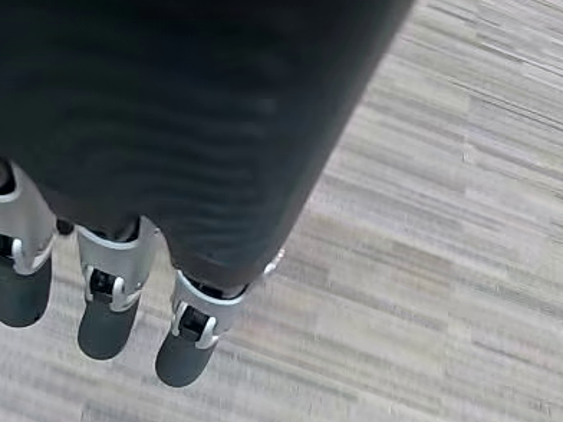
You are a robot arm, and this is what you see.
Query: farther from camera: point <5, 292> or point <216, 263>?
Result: point <5, 292>
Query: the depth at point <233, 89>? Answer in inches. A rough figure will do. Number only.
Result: 2
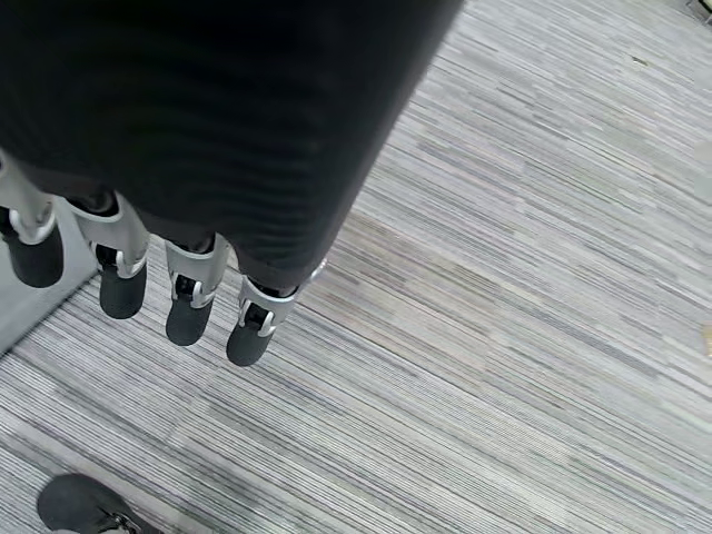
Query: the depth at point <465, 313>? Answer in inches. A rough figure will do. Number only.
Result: 25
